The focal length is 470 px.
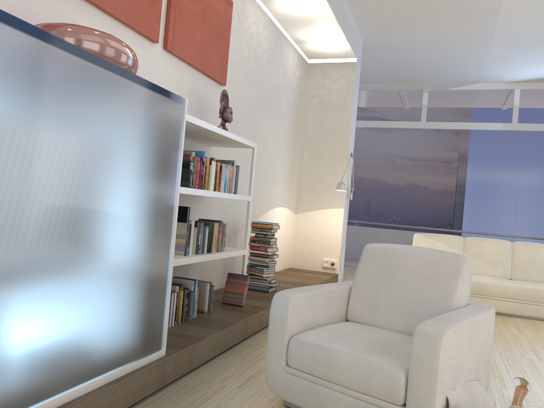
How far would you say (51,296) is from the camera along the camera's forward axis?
1.76 m

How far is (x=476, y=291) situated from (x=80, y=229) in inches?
193

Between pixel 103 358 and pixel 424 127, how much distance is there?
26.0ft

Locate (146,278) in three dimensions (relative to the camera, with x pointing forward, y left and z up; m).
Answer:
(2.33, 0.62, -0.37)

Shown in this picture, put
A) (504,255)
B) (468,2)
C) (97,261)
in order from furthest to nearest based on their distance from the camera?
(504,255), (468,2), (97,261)

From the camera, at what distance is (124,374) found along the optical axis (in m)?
2.22

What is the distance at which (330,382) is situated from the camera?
223cm

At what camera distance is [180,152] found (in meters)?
2.54

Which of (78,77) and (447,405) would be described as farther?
(447,405)

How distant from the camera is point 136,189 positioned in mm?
2199

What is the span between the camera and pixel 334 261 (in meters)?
6.66

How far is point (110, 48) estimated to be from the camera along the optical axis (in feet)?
6.85

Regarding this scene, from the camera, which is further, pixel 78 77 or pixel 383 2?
pixel 383 2

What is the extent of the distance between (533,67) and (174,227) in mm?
7136

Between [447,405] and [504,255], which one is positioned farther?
[504,255]

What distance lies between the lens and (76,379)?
192cm

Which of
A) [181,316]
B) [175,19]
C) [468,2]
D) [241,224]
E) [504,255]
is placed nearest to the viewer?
[181,316]

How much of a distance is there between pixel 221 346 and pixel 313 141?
14.0 ft

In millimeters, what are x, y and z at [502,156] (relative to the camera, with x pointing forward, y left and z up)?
(8365, -4098, 835)

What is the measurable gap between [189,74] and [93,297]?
2.38 metres

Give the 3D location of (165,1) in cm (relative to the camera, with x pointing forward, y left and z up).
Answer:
(346, 78, 148)

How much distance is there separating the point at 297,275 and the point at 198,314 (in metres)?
2.74

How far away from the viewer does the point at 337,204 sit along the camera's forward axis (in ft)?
22.0
